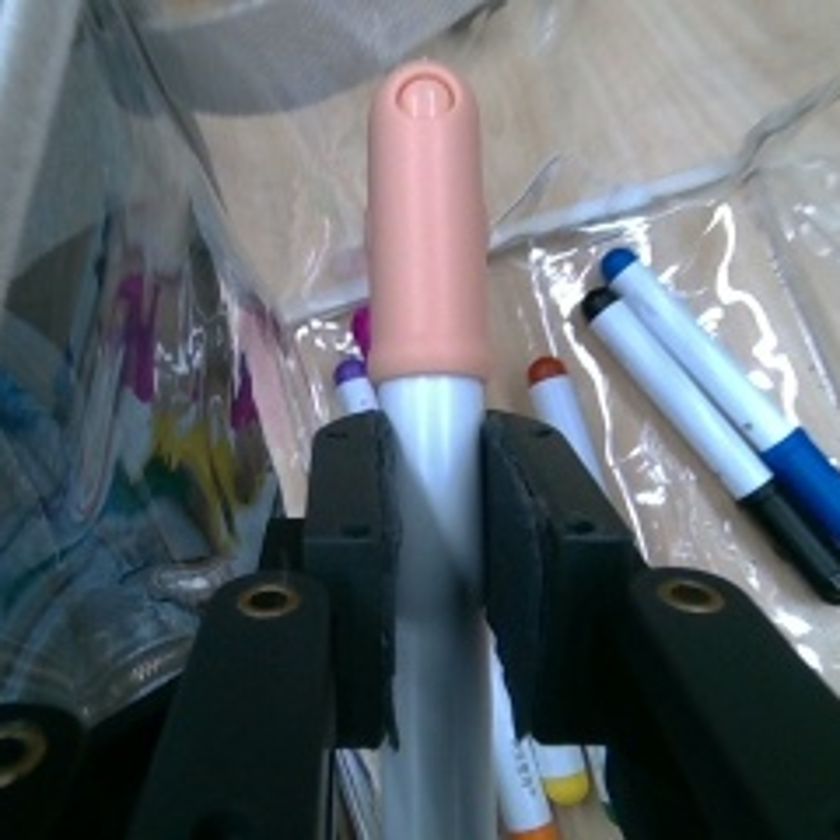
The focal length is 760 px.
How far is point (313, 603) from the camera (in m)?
0.070
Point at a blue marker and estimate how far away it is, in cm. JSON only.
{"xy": [810, 477], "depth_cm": 25.3}
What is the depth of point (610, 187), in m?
0.302
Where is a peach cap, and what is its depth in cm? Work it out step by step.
Pixel: (428, 225)
Edge pixels: (369, 220), (484, 220)
Apparent size = 484 − 369 = 115 px
Actual size ≈ 1.8 cm
Depth = focal length × actual size ÷ apparent size = 760 × 1.8 ÷ 115 = 11.9 cm
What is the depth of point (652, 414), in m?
0.279
